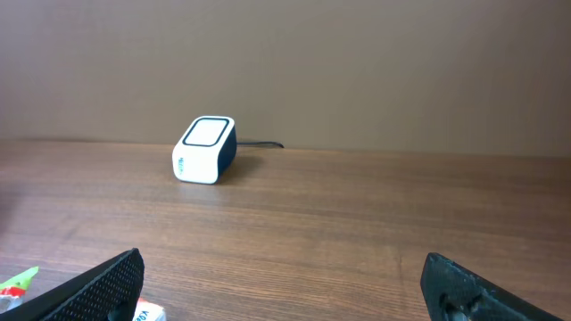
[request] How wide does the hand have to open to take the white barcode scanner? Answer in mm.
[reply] Just about 112 mm.
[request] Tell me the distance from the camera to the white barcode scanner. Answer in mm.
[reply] The white barcode scanner sits about 501 mm away.
